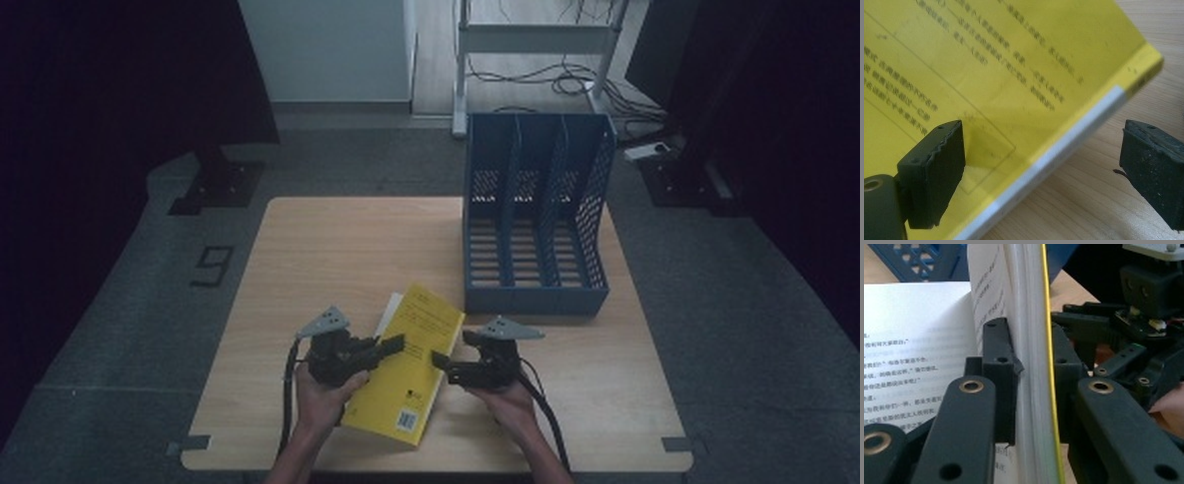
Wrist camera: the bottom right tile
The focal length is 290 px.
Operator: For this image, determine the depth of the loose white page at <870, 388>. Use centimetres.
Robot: 17.3 centimetres
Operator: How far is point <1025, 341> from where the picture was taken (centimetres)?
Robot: 8.5 centimetres
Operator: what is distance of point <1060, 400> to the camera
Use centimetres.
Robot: 8.4 centimetres
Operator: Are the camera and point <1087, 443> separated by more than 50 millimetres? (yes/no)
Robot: yes
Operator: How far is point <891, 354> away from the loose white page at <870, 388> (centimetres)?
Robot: 2.4 centimetres
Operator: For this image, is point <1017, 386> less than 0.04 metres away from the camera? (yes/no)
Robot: no
